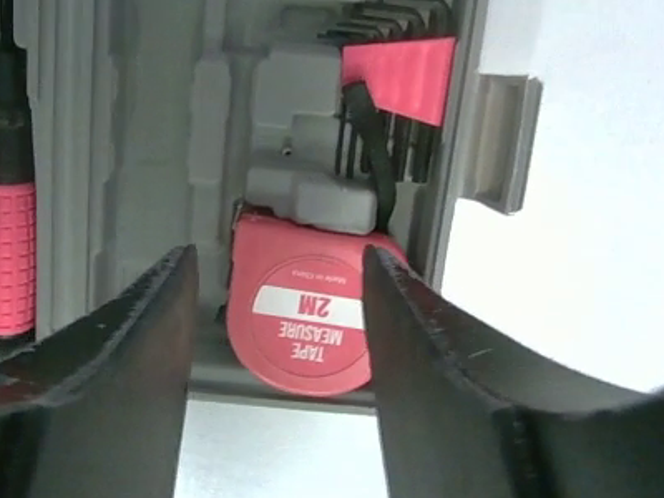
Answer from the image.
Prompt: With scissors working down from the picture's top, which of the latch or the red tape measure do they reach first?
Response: the latch

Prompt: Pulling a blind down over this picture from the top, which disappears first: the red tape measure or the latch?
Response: the latch

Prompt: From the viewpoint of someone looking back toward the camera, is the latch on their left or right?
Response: left

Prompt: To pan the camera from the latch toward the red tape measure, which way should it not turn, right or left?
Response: right

